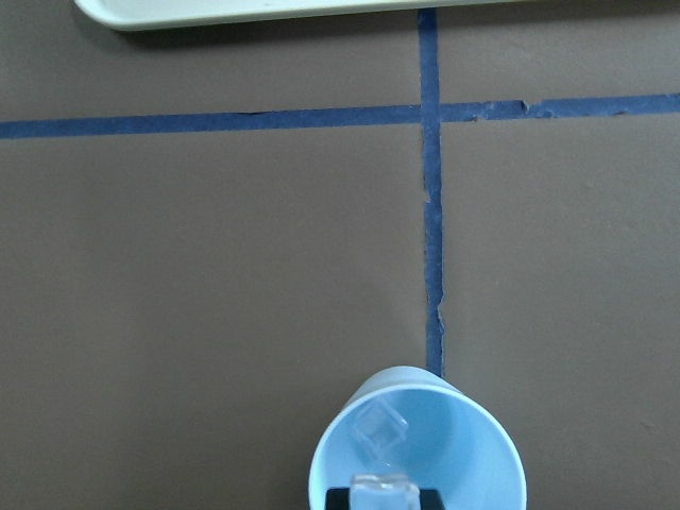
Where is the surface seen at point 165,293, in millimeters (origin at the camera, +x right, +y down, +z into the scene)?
(-96, 22, 267)

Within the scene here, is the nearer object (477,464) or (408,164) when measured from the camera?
(477,464)

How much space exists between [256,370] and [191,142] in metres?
0.128

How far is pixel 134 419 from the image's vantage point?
0.267 m

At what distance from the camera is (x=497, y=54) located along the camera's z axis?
0.843ft

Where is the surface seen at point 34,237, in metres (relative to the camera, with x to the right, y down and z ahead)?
(-0.171, -0.009, 0.273)

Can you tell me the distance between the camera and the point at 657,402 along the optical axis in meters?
0.248

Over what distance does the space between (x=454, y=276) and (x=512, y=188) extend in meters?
0.055

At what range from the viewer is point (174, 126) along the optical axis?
10.57 inches

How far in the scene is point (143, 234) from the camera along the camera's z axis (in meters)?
0.269

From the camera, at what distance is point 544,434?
0.252 meters

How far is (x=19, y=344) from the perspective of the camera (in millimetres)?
272

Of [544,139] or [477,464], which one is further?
[544,139]

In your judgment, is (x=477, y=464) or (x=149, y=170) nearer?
(x=477, y=464)

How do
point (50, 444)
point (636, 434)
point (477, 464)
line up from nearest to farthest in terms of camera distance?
point (477, 464), point (636, 434), point (50, 444)

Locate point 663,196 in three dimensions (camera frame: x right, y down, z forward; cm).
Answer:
(16.4, -2.9, 25.0)

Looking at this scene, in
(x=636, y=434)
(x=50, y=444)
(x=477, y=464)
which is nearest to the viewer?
(x=477, y=464)

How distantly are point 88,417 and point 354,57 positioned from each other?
0.796 ft

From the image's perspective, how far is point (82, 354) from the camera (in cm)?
27.0

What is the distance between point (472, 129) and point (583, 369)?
136mm

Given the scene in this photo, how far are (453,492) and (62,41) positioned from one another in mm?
312

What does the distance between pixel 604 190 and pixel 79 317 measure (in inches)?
11.33

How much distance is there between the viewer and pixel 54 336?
0.271 m
